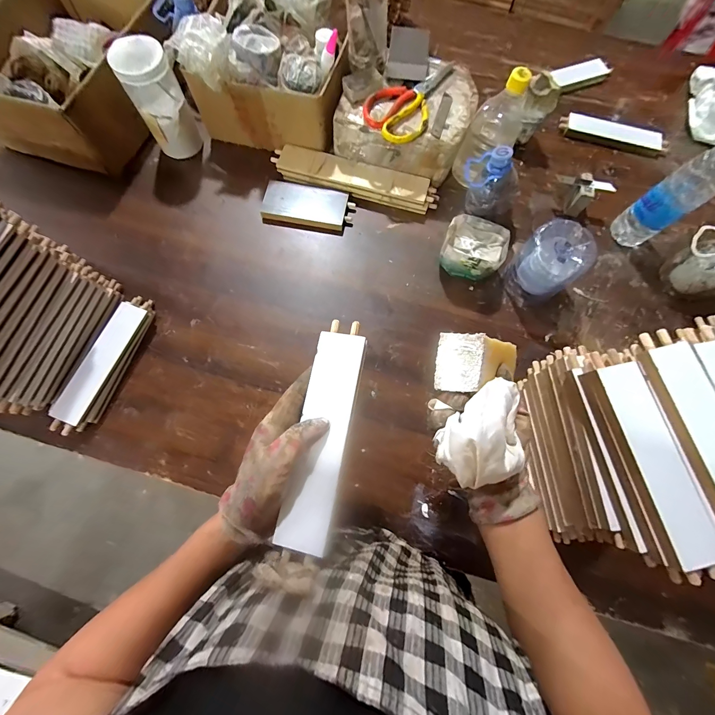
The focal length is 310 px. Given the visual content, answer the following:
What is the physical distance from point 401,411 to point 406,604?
287 millimetres

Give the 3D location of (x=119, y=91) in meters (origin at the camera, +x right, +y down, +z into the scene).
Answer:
(-0.405, -0.453, 0.529)

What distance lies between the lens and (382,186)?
57.1 centimetres

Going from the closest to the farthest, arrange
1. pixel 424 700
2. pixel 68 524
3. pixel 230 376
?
pixel 424 700 → pixel 230 376 → pixel 68 524

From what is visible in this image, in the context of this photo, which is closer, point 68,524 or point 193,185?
point 193,185

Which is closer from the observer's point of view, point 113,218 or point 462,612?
point 462,612

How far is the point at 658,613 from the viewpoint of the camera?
0.43 metres

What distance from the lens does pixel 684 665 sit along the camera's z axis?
1046 millimetres

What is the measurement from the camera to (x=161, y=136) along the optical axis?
56.4 centimetres

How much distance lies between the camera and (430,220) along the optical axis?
0.58 metres

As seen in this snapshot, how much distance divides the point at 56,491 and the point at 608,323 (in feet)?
5.80

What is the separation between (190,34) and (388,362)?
0.58m

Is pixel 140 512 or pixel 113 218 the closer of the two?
pixel 113 218

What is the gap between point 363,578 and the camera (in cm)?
24.7

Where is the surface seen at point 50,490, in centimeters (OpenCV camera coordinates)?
(-114.4, 49.6, 115.8)

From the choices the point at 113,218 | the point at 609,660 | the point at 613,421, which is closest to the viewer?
the point at 609,660

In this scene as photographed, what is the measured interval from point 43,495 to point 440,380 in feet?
5.27

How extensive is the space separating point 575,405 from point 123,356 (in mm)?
636

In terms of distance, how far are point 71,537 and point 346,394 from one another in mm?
1456

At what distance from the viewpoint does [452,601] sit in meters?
0.24

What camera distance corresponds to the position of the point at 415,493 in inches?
18.28

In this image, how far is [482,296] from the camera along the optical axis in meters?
0.55

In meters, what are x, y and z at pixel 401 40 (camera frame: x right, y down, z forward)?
(0.076, -0.546, 0.535)
